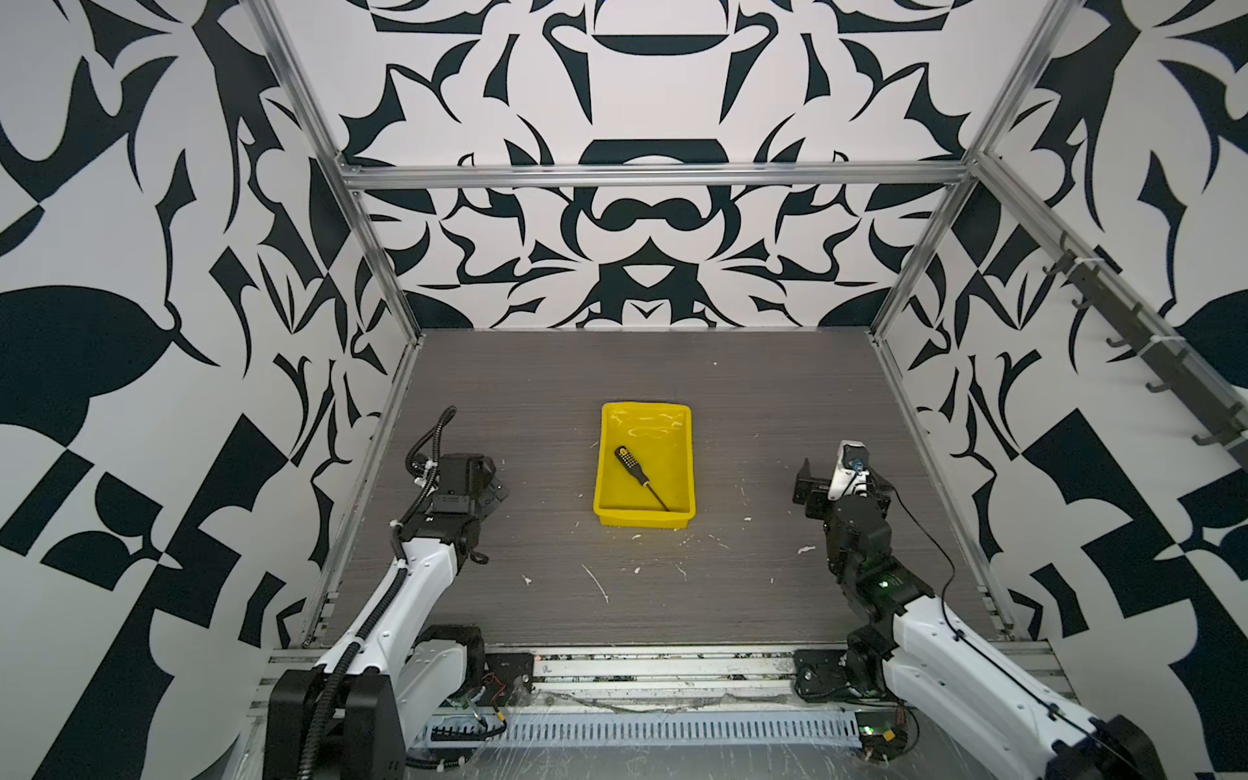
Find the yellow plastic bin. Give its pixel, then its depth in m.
(645, 478), 0.959 m
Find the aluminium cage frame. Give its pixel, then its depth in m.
(1117, 288), 0.659 m
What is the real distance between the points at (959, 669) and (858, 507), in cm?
19.1
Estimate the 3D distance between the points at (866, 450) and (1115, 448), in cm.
33.7
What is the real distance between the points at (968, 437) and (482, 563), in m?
0.93
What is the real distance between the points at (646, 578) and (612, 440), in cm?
29.0
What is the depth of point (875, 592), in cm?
61.2
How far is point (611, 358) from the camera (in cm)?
124.1
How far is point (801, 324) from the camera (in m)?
1.27
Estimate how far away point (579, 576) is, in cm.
86.0
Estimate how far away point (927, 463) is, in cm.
104.0
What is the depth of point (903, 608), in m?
0.59
